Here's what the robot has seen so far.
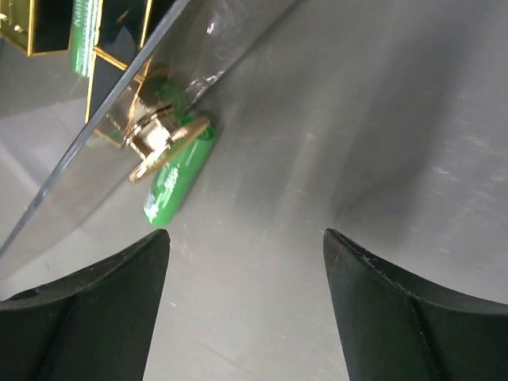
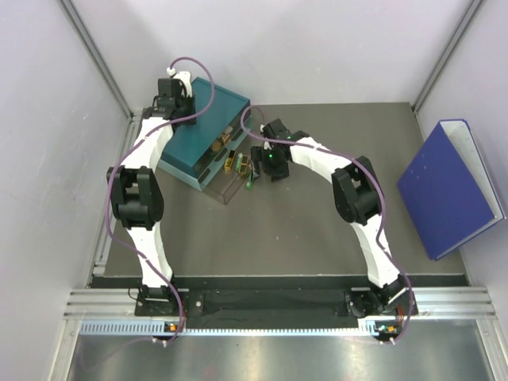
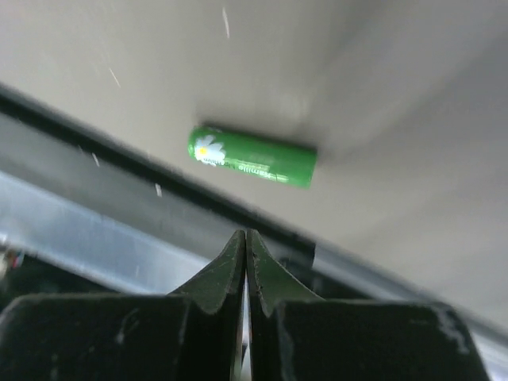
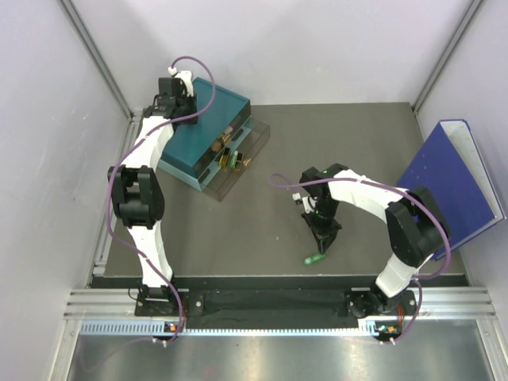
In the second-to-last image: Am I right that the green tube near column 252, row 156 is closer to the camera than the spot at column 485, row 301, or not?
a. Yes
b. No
a.
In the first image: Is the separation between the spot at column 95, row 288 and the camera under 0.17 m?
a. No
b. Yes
b.
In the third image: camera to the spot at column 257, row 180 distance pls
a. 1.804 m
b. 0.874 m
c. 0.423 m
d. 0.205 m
d.
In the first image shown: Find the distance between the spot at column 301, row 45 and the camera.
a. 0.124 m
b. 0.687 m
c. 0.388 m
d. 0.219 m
a.
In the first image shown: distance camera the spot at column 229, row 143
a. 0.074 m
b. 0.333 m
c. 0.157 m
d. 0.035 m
c.
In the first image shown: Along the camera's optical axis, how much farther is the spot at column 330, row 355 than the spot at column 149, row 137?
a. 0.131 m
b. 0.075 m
b.
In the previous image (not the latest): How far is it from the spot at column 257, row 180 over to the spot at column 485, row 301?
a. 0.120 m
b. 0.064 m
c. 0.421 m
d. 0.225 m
d.
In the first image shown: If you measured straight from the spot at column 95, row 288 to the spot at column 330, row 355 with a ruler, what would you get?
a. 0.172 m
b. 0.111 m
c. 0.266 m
a.
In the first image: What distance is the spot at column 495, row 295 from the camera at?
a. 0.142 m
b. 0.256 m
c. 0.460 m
a.
